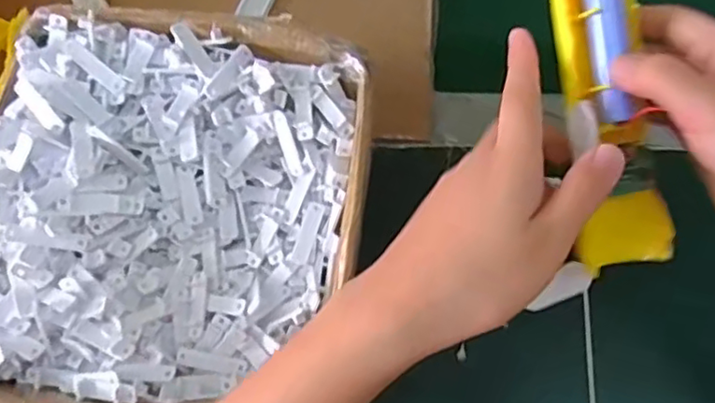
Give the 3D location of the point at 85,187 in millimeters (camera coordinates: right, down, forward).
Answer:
(-142, -7, 366)

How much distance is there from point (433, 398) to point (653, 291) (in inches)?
8.00

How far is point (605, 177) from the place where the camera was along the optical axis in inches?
9.97

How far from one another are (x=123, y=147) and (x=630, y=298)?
0.365 metres

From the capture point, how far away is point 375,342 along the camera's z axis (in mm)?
240

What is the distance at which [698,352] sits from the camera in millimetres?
430

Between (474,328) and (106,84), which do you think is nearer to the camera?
(474,328)

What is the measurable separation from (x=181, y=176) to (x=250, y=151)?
42mm

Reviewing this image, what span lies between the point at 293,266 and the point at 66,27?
19.2 centimetres

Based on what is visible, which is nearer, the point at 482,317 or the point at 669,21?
the point at 482,317

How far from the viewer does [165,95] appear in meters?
0.386

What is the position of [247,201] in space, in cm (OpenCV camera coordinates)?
(-6.4, 0.1, 39.4)

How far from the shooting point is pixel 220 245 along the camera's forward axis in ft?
1.260

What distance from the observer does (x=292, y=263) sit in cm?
37.5

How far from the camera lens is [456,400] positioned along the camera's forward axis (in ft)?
1.218

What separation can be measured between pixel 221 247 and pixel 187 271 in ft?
0.077

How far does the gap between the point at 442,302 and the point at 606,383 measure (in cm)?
30.3

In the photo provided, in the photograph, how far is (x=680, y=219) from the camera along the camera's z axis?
438mm

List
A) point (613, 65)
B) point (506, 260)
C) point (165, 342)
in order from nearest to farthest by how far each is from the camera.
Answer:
point (506, 260), point (613, 65), point (165, 342)

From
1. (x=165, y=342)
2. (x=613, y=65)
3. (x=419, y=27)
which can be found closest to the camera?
(x=613, y=65)

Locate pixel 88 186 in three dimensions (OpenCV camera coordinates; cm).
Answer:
(-14.1, -0.7, 36.5)

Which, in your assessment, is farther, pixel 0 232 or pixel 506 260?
pixel 0 232

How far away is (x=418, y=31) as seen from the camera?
46.3cm
